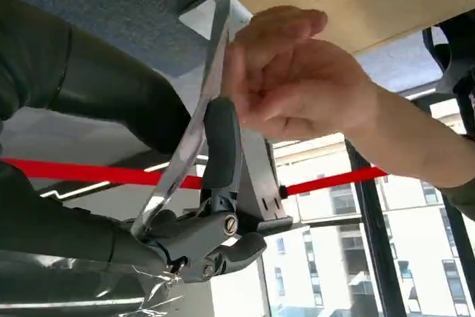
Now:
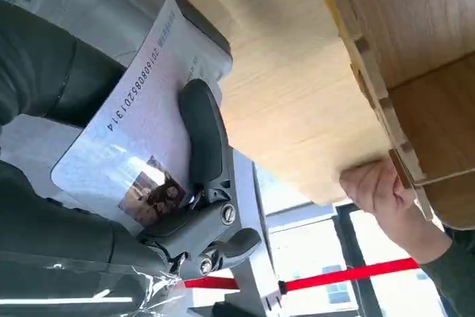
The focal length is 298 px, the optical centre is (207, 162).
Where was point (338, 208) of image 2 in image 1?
hidden
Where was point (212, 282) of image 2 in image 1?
hidden
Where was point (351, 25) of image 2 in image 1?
out of view
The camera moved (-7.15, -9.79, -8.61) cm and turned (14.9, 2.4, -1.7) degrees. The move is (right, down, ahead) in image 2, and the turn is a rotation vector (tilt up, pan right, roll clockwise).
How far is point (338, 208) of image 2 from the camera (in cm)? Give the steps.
Match in image 1: hidden, so can't triangulate
Depth ≈ 313.9 cm
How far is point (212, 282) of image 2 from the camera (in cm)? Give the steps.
Match in image 1: hidden, so can't triangulate
Depth ≈ 109.8 cm
